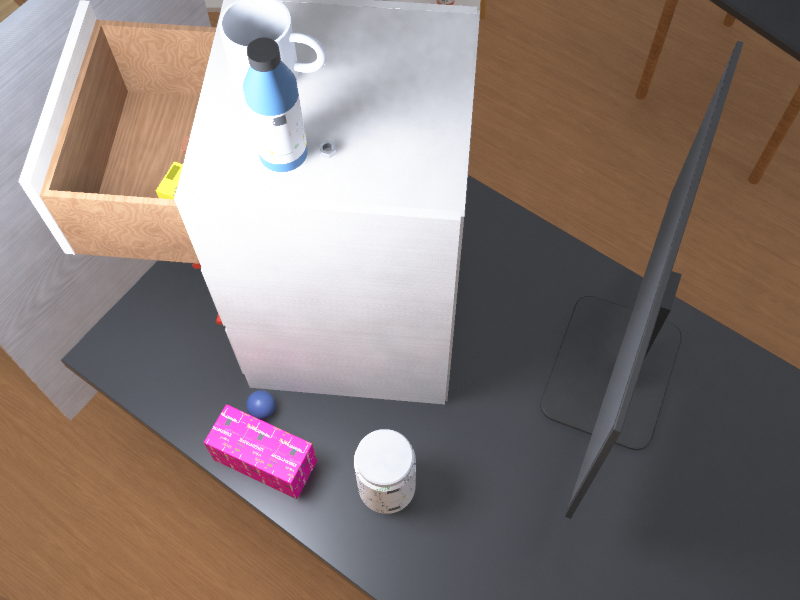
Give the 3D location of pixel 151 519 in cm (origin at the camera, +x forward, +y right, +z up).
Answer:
(206.5, -54.0, -47.7)

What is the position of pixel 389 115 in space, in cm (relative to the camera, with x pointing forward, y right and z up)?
(103.1, -1.1, 20.0)

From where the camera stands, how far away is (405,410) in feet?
4.669

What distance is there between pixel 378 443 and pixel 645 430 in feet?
1.355

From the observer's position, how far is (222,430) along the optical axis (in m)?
1.328

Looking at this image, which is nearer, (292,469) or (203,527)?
(292,469)

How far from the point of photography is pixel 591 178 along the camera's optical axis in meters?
2.463

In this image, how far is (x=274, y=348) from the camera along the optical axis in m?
1.302

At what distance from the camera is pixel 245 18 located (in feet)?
3.371

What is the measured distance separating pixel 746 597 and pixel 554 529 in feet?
0.888

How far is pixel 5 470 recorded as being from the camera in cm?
211.9

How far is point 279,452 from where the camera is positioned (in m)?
1.312

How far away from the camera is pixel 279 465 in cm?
130.4

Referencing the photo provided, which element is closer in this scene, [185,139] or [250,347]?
[185,139]

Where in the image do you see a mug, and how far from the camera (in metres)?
(260, 24), 1.041 metres

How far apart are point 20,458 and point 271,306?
1.222m

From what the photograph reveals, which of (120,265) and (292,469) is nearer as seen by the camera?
(292,469)

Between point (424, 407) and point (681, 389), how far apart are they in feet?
1.277

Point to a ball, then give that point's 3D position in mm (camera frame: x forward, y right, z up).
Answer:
(260, 404), at (1386, -204, -152)
